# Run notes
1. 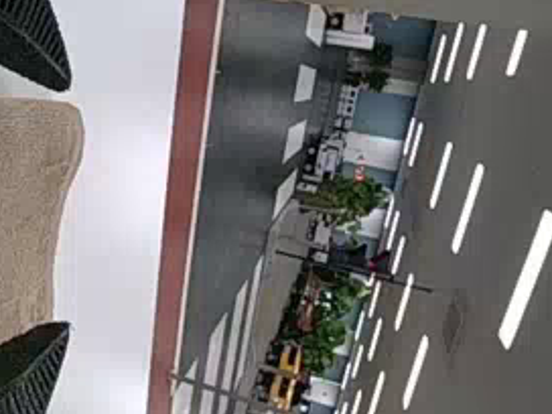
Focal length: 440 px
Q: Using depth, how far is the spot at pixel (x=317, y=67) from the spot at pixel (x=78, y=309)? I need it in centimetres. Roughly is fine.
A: 833 centimetres
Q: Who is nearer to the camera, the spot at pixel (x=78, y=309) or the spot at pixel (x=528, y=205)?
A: the spot at pixel (x=78, y=309)
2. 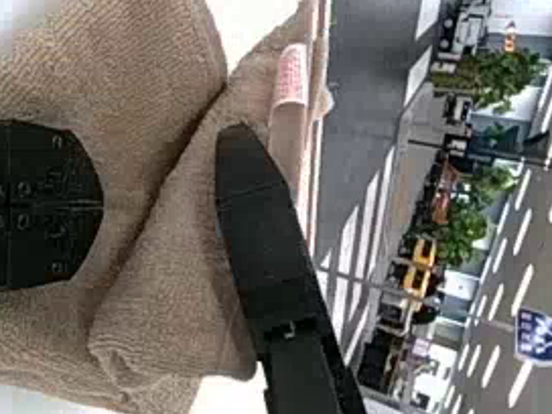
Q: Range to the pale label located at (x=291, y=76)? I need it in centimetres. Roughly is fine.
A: 22 centimetres
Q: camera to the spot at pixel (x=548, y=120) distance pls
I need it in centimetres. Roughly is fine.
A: 787 centimetres
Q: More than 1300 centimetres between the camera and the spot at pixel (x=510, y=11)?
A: no
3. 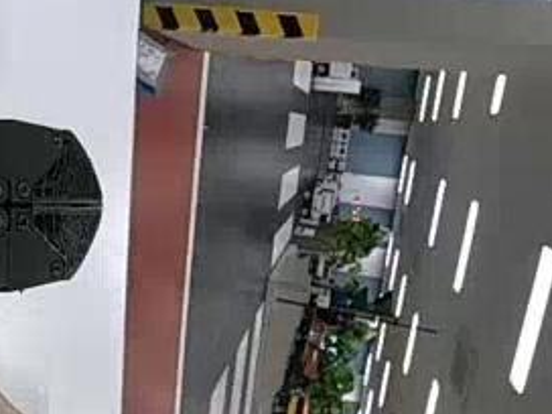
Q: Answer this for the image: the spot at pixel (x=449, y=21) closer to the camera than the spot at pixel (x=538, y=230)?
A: yes
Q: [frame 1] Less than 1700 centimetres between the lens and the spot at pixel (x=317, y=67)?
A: yes
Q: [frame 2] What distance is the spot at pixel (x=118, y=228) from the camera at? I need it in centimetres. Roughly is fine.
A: 22 centimetres
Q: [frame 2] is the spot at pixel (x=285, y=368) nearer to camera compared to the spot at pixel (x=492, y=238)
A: yes
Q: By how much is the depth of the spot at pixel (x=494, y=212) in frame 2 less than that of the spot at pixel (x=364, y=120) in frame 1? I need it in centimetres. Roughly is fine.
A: 554 centimetres
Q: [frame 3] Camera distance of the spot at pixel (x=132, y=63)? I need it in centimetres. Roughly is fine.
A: 43 centimetres
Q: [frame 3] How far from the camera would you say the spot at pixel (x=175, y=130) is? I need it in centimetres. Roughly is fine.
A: 263 centimetres
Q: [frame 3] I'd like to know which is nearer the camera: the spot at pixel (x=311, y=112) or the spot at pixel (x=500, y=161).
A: the spot at pixel (x=500, y=161)
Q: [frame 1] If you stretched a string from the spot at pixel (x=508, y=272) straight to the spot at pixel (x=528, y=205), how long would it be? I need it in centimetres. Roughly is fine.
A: 67 centimetres
